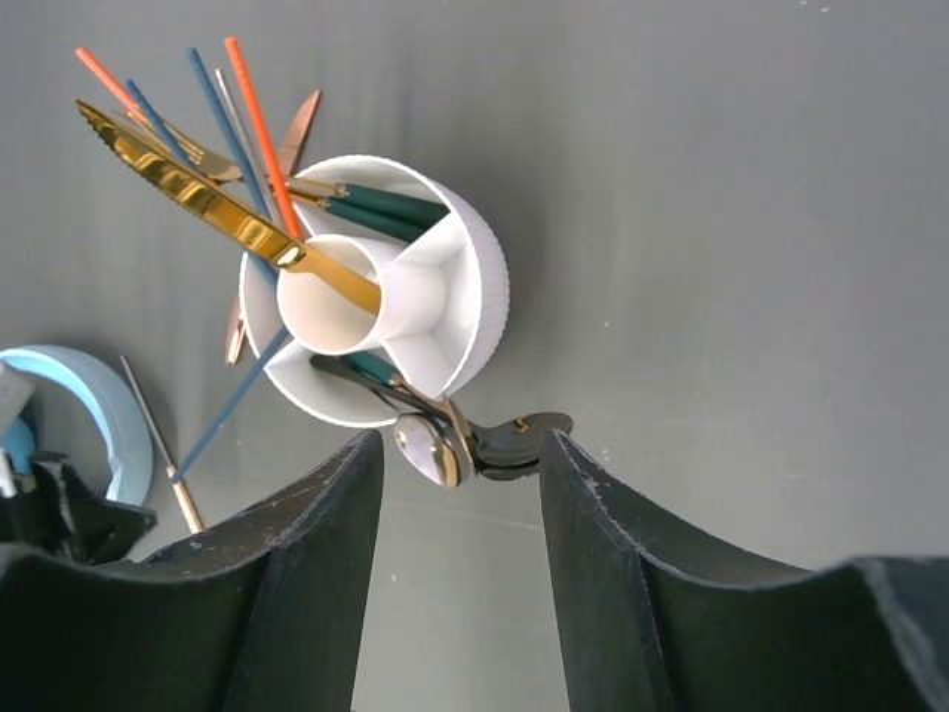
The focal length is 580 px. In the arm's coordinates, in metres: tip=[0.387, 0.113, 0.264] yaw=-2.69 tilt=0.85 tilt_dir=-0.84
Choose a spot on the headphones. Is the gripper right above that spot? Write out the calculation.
Headphones: at (100, 389)
Going straight down, the gripper lands at: (575, 370)
Offset right in the picture ≈ -0.379 m
Offset up in the picture ≈ -0.027 m
Picture right, in the arm's axes = (cos(yaw), sin(yaw)) = (cos(-2.69), sin(-2.69)) = (-0.900, -0.436)
Picture up, in the arm's axes = (-sin(yaw), cos(yaw)) = (0.436, -0.900)
Move = offset right × picture right + offset up × picture up = -0.379 × (-0.900, -0.436) + (-0.027) × (0.436, -0.900) = (0.329, 0.190) m
Goal = tip + move = (0.387, 0.113) + (0.329, 0.190) = (0.716, 0.303) m
Distance to move = √(0.329² + 0.190²) = 0.380 m
Lined up (within 0.02 m)? 0.380 ≥ 0.02, so no
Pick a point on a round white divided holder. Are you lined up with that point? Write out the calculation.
Round white divided holder: at (442, 282)
Going straight down, the gripper lands at: (575, 370)
Offset right in the picture ≈ -0.079 m
Offset up in the picture ≈ 0.055 m
Picture right, in the arm's axes = (cos(yaw), sin(yaw)) = (cos(-2.69), sin(-2.69)) = (-0.900, -0.436)
Picture up, in the arm's axes = (-sin(yaw), cos(yaw)) = (0.436, -0.900)
Move = offset right × picture right + offset up × picture up = -0.079 × (-0.900, -0.436) + 0.055 × (0.436, -0.900) = (0.095, -0.015) m
Goal = tip + move = (0.387, 0.113) + (0.095, -0.015) = (0.482, 0.098) m
Distance to move = √(0.095² + (-0.015)²) = 0.096 m
Lined up (within 0.02 m)? 0.096 ≥ 0.02, so no
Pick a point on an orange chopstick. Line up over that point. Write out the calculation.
Orange chopstick: at (278, 181)
Going straight down, the gripper lands at: (575, 370)
Offset right in the picture ≈ -0.148 m
Offset up in the picture ≈ 0.105 m
Picture right, in the arm's axes = (cos(yaw), sin(yaw)) = (cos(-2.69), sin(-2.69)) = (-0.900, -0.436)
Picture up, in the arm's axes = (-sin(yaw), cos(yaw)) = (0.436, -0.900)
Move = offset right × picture right + offset up × picture up = -0.148 × (-0.900, -0.436) + 0.105 × (0.436, -0.900) = (0.179, -0.030) m
Goal = tip + move = (0.387, 0.113) + (0.179, -0.030) = (0.566, 0.083) m
Distance to move = √(0.179² + (-0.030)²) = 0.181 m
Already lined up (within 0.02 m)? 0.181 ≥ 0.02, so no
